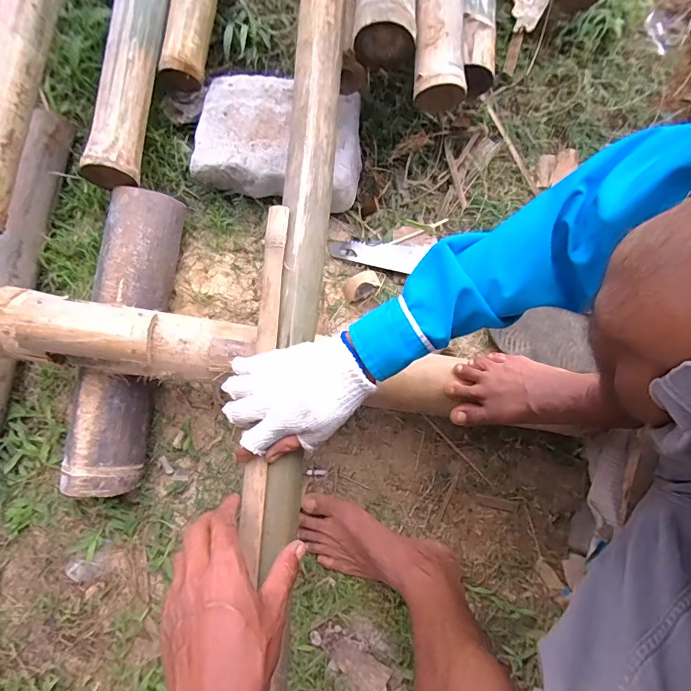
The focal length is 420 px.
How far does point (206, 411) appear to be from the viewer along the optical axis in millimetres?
665

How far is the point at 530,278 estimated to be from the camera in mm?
349

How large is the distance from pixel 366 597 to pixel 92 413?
0.47m

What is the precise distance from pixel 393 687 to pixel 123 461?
0.51 metres

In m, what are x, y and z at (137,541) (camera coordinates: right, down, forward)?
(-0.321, 0.303, 0.642)

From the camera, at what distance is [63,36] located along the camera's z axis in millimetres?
714

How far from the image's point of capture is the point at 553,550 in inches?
24.71

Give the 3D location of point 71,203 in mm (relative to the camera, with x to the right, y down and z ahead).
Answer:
(-466, -242, 709)

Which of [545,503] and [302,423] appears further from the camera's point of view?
[545,503]

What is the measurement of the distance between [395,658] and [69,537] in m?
0.53

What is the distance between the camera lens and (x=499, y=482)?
649 millimetres

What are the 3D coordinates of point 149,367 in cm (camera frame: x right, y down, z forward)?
(-24.8, 2.8, 52.5)

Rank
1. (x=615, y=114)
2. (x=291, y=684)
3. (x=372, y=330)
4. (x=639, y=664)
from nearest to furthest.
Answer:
1. (x=639, y=664)
2. (x=372, y=330)
3. (x=291, y=684)
4. (x=615, y=114)

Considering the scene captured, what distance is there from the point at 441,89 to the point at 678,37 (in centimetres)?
49.7

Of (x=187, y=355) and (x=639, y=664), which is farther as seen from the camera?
(x=187, y=355)

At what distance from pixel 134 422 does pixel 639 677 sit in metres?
0.61

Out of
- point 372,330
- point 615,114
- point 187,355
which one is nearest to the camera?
point 372,330

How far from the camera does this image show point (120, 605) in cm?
63.6

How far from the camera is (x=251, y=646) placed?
0.937 ft

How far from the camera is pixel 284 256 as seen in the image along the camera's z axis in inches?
18.69

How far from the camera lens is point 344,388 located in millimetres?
407

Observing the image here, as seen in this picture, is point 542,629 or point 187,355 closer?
point 187,355

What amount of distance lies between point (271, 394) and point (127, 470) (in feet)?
1.01
